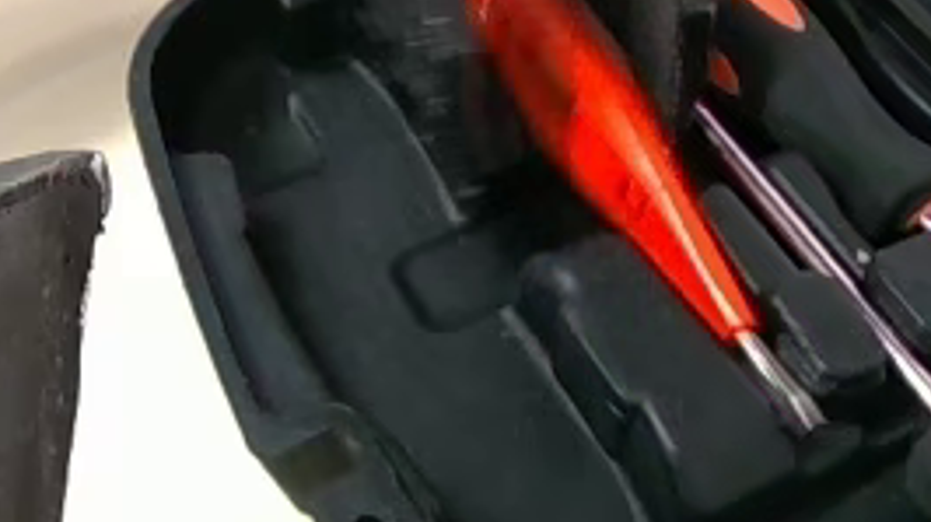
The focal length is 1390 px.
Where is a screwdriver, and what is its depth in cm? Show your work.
Position in the image: (572, 85)
Endpoints: (584, 197), (667, 144)
Apparent span = √((667 − 584)² + (197 − 144)²) = 98 px
Real span ≈ 1.7 cm
Distance = focal length × real span ÷ apparent span = 1390 × 1.7 ÷ 98 = 24.1 cm
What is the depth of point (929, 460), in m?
0.207
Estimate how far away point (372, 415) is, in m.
0.233
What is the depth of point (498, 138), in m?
0.256
